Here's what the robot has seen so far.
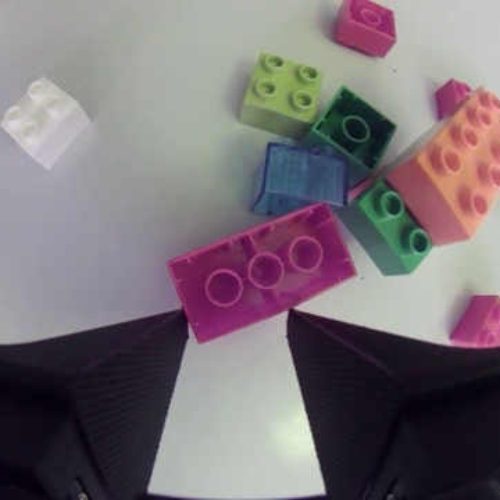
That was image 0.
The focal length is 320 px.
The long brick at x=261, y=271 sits 10.6 centimeters from the camera.
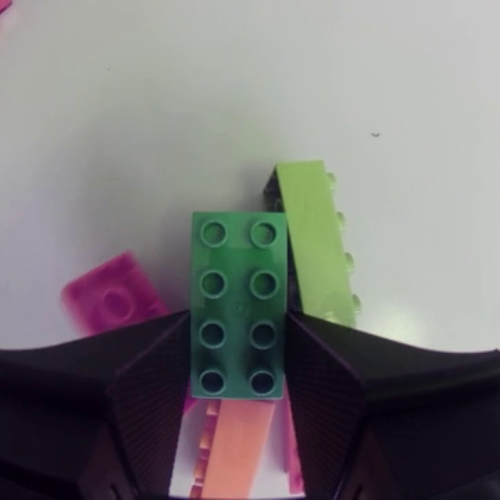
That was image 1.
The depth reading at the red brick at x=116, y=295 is 11.8 centimeters.
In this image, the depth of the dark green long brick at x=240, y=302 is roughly 10.1 centimeters.
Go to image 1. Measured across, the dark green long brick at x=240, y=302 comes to 3.2 centimeters.
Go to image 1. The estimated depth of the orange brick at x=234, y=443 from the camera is 9.8 centimeters.
